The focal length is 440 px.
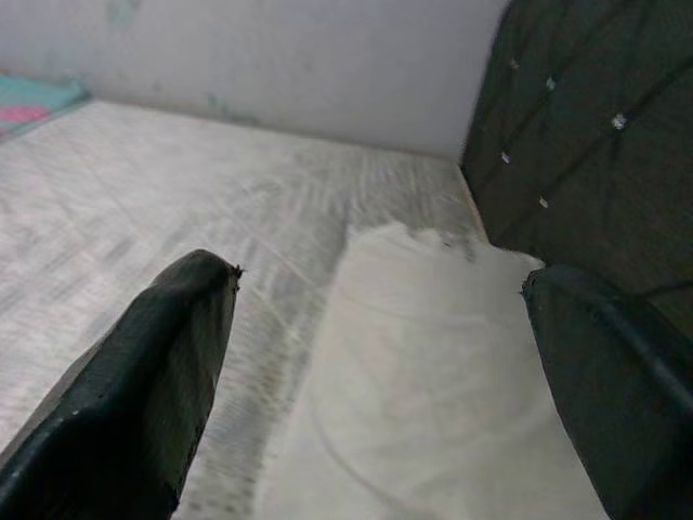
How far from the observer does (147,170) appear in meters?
1.05

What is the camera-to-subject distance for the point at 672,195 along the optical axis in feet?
1.50

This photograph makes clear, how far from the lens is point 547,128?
0.78m

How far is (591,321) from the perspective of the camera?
0.250ft

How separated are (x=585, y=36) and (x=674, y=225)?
40.7 cm

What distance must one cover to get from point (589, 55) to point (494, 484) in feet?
2.12

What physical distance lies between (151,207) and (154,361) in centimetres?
92.9

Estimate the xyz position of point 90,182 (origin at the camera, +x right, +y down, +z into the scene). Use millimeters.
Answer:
(-556, -162, 957)

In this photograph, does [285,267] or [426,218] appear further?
[426,218]

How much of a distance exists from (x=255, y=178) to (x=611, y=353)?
3.531ft

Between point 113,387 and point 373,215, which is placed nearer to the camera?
point 113,387

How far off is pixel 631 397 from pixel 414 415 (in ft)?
1.09

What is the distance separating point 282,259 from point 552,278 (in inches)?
29.38

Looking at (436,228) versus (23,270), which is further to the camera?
(436,228)

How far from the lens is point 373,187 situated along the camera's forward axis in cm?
114.3

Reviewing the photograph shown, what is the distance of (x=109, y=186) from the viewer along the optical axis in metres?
0.95

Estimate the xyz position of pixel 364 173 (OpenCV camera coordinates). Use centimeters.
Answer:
(4.7, -22.7, 121.1)

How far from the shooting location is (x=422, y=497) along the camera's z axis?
0.32 m

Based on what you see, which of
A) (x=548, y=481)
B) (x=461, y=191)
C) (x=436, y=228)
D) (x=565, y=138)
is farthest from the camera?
(x=461, y=191)

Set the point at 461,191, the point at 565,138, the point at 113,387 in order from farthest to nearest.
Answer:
the point at 461,191 → the point at 565,138 → the point at 113,387

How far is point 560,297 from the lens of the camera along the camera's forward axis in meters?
0.09

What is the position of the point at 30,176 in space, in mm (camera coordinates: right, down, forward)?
(-681, -175, 953)

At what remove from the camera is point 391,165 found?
129.0 centimetres
